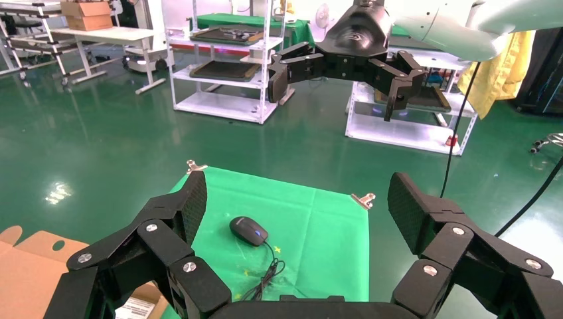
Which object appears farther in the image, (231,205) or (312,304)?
(231,205)

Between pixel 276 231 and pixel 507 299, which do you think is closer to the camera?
pixel 507 299

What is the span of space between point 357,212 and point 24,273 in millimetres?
787

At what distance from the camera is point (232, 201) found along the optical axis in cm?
83.9

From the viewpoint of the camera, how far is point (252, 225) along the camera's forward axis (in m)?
0.731

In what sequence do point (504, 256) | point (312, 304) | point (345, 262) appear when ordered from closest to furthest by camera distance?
point (312, 304) < point (504, 256) < point (345, 262)

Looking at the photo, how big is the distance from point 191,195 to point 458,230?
11.0 centimetres

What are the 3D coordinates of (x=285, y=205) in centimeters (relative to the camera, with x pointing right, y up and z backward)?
(0.8, -12.4, -84.1)

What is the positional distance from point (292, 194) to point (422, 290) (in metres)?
0.810

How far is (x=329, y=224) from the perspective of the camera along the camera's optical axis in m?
0.784

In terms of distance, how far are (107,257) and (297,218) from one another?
722mm

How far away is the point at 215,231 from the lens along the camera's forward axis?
29.26 inches

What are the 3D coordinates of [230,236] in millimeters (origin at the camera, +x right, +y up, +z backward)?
(-132, -186, -732)

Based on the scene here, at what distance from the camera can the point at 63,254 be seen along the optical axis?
2.109ft

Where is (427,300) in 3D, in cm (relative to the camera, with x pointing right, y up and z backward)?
(3.8, -3.6, -7.5)

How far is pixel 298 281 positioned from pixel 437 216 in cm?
57.3

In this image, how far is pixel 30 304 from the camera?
53.3 cm

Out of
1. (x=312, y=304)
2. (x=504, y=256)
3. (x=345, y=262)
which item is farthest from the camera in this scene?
(x=345, y=262)

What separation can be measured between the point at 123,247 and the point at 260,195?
77.6 cm

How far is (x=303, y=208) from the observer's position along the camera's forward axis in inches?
32.88

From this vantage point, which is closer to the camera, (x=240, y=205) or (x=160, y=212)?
(x=160, y=212)

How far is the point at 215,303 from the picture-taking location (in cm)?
7.4

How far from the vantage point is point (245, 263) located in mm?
667
